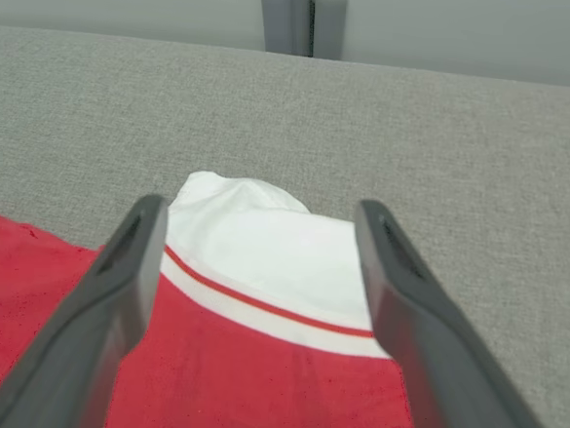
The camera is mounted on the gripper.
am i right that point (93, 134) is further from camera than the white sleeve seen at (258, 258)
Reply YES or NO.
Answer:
YES
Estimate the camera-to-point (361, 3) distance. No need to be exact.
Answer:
The depth is 57 centimeters.
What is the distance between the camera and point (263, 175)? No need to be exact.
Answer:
Its depth is about 28 centimeters.
